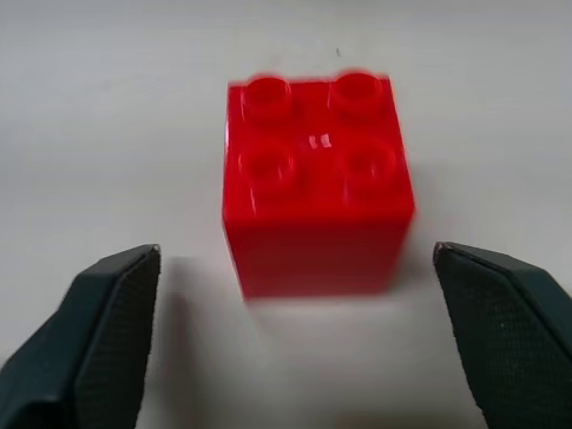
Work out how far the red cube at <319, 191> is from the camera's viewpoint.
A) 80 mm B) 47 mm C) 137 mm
A
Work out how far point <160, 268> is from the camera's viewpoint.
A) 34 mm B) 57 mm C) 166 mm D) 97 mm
D
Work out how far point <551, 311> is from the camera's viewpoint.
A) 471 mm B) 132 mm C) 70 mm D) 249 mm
C
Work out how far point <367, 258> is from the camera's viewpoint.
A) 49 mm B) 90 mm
B
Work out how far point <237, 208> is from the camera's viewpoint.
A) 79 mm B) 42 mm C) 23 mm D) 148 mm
A
